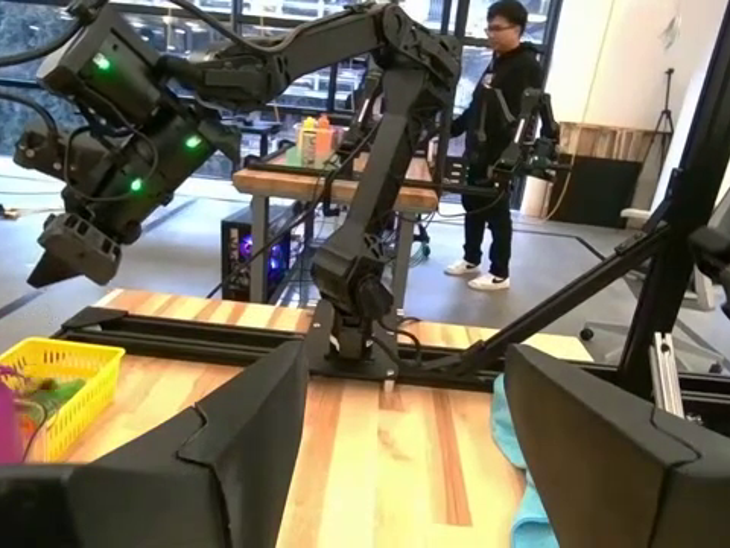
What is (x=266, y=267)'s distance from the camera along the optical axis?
2.036m

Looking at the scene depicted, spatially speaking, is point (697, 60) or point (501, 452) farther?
point (697, 60)

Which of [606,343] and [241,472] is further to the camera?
[606,343]

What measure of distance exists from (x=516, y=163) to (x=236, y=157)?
1.793 m

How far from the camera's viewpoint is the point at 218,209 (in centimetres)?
441.5

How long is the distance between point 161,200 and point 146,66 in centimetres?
10.5

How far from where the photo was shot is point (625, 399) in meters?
0.077

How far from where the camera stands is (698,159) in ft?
1.681

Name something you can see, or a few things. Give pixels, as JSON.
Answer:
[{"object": "person", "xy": [496, 137]}]

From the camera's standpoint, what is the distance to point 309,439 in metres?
0.517

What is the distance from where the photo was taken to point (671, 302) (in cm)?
56.0

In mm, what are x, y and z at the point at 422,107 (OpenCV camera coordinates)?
(66, -192, 569)

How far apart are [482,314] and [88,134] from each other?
262.0 cm

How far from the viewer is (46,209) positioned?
393.0 cm

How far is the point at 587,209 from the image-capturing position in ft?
14.569

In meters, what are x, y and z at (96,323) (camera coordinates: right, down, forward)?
(-0.363, 0.067, 0.662)

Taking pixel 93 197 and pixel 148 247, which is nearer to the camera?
pixel 93 197

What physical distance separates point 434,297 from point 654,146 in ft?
8.343
